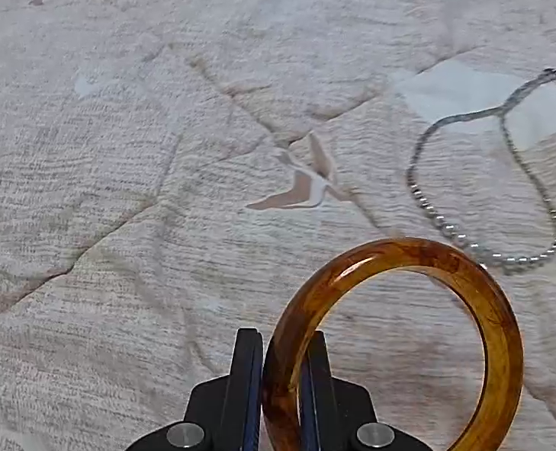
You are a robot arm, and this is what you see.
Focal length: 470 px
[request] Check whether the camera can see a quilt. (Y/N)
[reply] Y
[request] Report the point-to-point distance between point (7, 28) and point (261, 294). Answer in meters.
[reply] 0.306m
